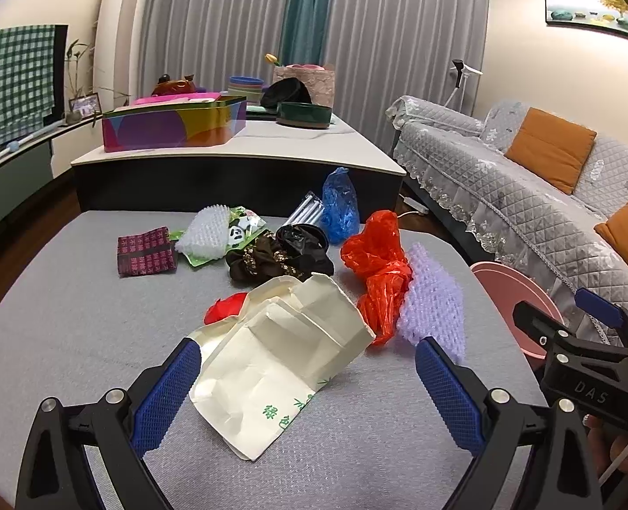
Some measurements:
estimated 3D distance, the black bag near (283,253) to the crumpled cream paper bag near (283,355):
12.7 centimeters
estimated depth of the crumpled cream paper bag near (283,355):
20.0 centimeters
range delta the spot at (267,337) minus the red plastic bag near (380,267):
-7.8 centimeters
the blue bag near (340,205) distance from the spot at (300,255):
12.9 centimeters
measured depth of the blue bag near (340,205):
38.2 centimeters
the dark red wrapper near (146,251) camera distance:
28.4 centimeters
